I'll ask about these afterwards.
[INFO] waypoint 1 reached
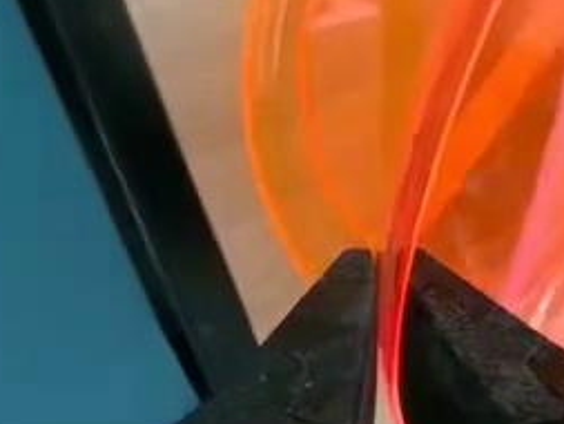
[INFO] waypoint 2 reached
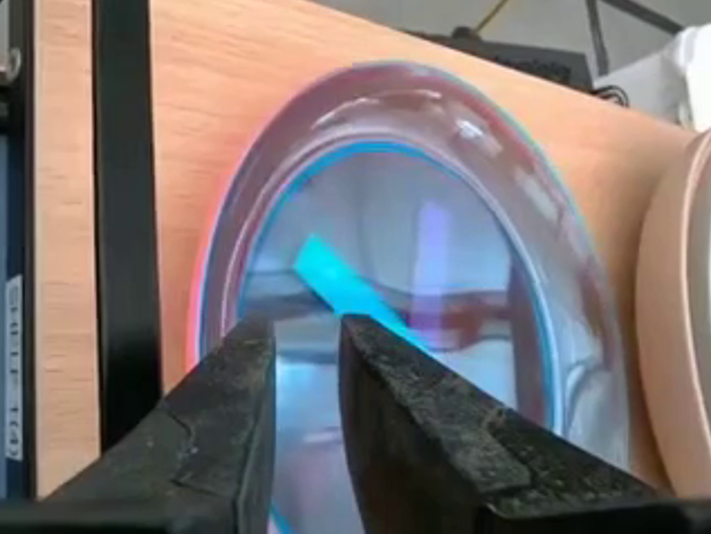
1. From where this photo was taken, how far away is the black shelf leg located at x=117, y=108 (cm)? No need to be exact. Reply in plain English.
I'd say 11 centimeters.
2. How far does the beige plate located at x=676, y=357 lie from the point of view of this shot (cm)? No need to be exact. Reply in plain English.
The beige plate located at x=676, y=357 sits about 25 centimeters away.
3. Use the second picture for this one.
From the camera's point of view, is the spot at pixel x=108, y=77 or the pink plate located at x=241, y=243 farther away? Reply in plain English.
That would be the pink plate located at x=241, y=243.
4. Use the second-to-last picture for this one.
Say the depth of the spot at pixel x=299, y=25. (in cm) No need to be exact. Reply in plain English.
16 centimeters.
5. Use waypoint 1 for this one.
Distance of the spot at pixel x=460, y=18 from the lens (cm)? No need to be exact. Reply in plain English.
The spot at pixel x=460, y=18 sits about 16 centimeters away.
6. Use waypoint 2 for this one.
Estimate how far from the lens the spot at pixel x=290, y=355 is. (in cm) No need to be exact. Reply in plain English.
It's roughly 16 centimeters from the lens.
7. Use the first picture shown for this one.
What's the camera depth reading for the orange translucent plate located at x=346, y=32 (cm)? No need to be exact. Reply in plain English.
Around 16 centimeters.
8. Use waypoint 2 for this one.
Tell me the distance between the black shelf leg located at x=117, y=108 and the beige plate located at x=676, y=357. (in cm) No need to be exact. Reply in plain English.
I'd say 20 centimeters.
